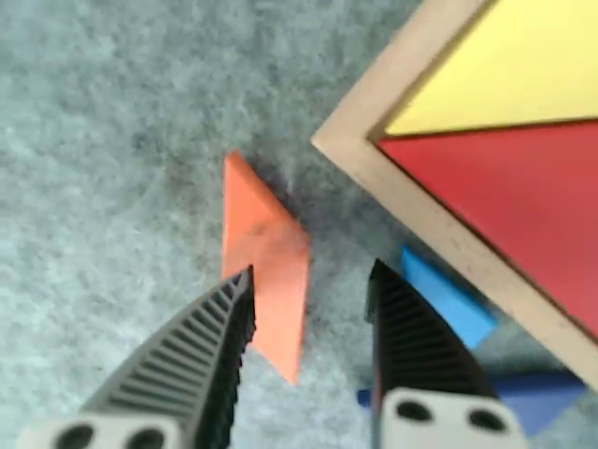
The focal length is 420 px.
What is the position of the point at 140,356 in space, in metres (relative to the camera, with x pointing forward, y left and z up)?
(0.093, 0.034, -0.028)

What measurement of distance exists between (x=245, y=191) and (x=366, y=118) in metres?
0.041

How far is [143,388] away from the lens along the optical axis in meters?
0.085

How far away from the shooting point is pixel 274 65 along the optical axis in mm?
119

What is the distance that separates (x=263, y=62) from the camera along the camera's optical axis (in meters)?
0.119

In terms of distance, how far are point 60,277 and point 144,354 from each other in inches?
3.14

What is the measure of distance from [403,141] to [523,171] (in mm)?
32

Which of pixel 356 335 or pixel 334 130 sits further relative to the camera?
pixel 356 335

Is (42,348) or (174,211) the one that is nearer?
(174,211)

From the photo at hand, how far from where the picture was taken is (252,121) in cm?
12.5

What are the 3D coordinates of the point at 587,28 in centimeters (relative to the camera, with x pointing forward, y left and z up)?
(9.8, -6.8, 4.6)

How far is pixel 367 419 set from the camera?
0.153m

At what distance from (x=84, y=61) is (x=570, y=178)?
0.461 ft

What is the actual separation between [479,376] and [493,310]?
0.179ft

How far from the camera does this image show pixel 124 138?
0.133m

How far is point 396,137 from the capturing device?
11.4cm

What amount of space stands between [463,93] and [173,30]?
8.1 centimetres

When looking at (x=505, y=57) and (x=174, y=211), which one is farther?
(x=174, y=211)

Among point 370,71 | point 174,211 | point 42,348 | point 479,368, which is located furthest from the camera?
point 42,348

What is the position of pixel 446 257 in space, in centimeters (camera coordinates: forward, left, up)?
(12.2, -4.3, -0.9)

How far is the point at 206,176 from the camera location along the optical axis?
5.24 inches

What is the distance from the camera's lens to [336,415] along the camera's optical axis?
15.5 cm

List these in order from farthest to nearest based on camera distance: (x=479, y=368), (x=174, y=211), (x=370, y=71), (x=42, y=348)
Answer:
1. (x=42, y=348)
2. (x=174, y=211)
3. (x=370, y=71)
4. (x=479, y=368)
